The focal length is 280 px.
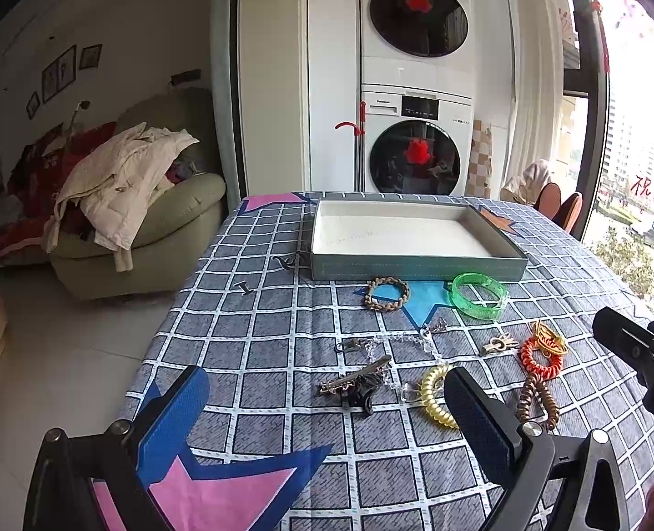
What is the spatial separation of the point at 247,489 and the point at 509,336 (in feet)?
0.908

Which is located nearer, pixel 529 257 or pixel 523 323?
pixel 523 323

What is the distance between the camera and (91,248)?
84.6 cm

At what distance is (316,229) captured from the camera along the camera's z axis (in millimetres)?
397

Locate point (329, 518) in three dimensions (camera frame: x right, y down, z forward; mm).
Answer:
(2, 150, 117)

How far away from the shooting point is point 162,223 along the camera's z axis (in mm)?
903

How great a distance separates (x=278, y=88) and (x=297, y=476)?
1216 millimetres

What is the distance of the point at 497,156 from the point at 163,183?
5.906 feet

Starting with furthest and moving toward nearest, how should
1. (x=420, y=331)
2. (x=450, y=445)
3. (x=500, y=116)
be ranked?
1. (x=500, y=116)
2. (x=420, y=331)
3. (x=450, y=445)

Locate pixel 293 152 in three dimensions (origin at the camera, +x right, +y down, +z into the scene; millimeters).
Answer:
(-141, -482, 1128)

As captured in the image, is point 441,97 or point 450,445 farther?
point 441,97

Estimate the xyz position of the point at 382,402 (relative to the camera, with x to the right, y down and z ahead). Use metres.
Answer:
(0.043, 0.104, 0.194)

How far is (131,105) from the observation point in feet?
5.328

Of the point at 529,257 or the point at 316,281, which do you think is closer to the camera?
the point at 316,281

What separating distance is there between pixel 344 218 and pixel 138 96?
2.315 m

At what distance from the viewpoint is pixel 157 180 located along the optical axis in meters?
0.955

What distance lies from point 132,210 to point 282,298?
883 mm

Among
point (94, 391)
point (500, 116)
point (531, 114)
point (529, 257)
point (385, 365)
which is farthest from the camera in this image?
point (500, 116)

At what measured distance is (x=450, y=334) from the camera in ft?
0.826

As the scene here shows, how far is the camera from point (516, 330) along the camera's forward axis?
25.0 centimetres

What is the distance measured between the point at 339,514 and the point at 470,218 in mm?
508

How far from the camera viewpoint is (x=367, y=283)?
12.94 inches

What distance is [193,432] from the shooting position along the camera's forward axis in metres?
0.168
